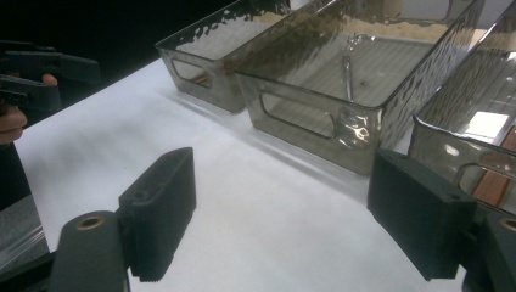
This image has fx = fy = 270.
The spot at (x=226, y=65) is 0.068 m above the table.
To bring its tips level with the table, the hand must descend 0.113 m.
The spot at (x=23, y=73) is 0.117 m above the table.
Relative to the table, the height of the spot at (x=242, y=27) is 0.031 m.
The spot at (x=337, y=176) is 0.000 m above the table.
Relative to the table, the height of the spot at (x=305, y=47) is 0.044 m.
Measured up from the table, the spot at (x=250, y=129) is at 0.000 m.
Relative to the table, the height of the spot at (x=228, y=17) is 0.059 m.
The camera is 0.197 m above the table.
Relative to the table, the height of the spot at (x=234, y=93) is 0.029 m.
